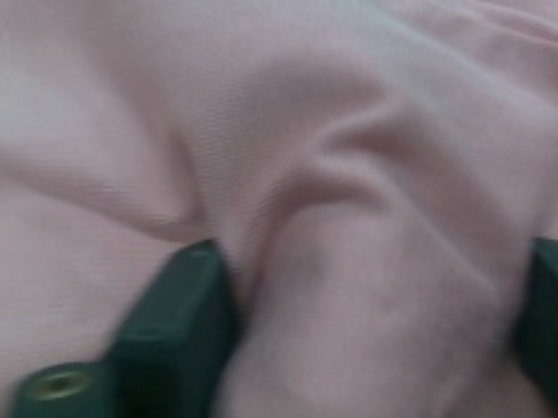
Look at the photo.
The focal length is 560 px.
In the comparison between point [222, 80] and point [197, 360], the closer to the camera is point [197, 360].
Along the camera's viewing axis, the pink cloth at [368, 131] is 3.7 in out.
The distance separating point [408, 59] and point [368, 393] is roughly 2.4 in.
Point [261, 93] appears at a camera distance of 3.8 in.
